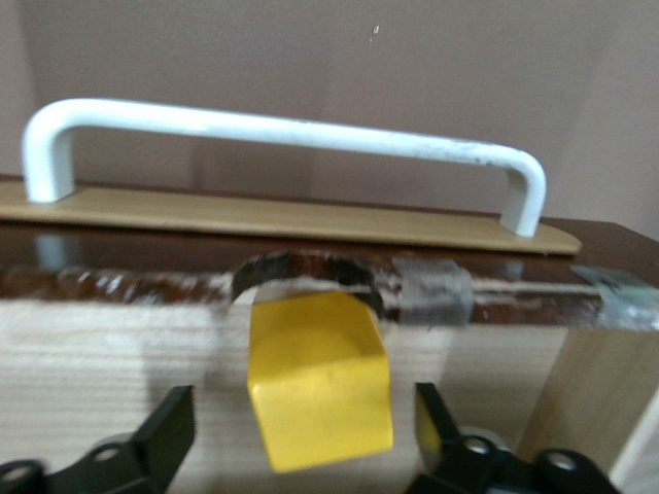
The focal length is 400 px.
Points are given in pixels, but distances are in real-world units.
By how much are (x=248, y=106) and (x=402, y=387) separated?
0.629 feet

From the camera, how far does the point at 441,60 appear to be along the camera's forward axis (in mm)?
256

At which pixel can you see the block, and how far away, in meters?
(321, 375), 0.135 meters

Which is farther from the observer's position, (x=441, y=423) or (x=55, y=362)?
(x=55, y=362)

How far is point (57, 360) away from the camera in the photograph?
0.564ft

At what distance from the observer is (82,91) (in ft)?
0.773

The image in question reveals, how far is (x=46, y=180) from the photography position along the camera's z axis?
11.4 centimetres

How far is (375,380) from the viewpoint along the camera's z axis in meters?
0.139

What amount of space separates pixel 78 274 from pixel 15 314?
101 millimetres

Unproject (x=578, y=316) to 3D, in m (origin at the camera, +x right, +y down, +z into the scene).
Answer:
(0.071, 0.020, 0.114)

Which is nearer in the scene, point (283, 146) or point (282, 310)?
point (282, 310)

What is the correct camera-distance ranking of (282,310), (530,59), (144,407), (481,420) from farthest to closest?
1. (530,59)
2. (481,420)
3. (144,407)
4. (282,310)

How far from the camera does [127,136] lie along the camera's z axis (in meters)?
0.250

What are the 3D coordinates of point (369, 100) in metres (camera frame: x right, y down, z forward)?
(0.024, -0.097, 0.261)

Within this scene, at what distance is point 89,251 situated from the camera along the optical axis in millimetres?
100

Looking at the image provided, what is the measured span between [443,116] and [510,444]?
0.216m

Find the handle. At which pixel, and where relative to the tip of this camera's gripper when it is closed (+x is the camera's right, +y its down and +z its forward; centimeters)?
(288,129), offset (-0.2, -9.5, -4.6)

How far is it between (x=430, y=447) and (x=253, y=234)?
3.42 inches

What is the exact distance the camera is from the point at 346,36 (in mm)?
242
